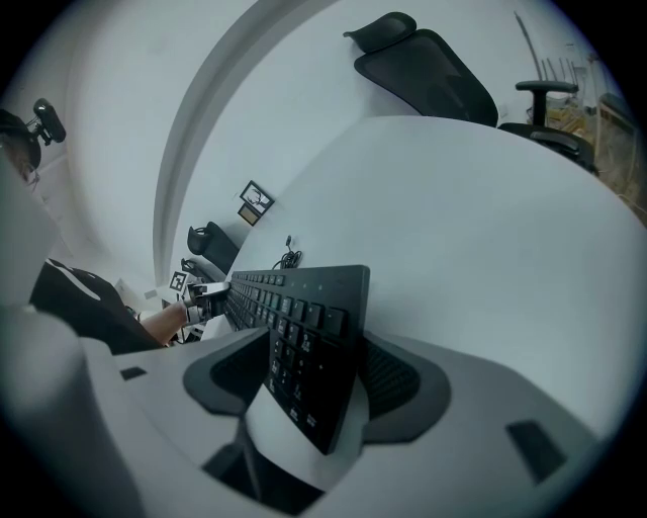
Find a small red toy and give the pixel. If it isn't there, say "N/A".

N/A

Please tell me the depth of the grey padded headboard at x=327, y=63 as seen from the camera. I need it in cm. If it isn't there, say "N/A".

N/A

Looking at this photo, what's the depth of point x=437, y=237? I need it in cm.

9.8 centimeters

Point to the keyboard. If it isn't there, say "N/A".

x=294, y=293

